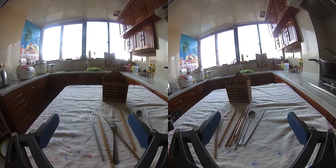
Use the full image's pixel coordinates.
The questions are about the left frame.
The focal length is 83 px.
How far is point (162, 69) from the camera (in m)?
0.760
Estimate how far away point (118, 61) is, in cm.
178.1
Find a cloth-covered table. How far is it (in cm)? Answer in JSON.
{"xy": [72, 100], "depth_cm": 48.6}
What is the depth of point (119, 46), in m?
1.978
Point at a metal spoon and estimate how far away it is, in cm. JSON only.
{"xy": [139, 114], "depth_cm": 32.5}
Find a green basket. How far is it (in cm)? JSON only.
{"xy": [93, 69], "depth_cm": 156.3}
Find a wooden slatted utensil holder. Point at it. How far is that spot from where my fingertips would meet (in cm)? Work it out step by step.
Where the fingertips would meet: pixel (94, 111), depth: about 13.1 cm
Wooden slatted utensil holder: pixel (114, 89), depth: about 44.7 cm
Forward = object depth - fingertip depth = 44.7 - 13.1 = 31.6 cm
Right of the fingertips: about 11.3 cm
Down from the fingertips: about -3.7 cm
Straight-line distance = sqrt(forward^2 + right^2 + down^2) = sqrt(31.6^2 + 11.3^2 + (-3.7)^2) = 33.8 cm
